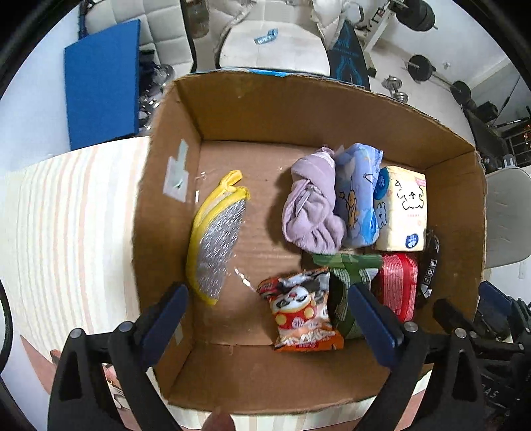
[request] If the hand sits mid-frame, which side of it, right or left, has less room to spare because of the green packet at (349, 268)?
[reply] Right
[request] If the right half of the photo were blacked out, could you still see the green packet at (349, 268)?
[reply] No
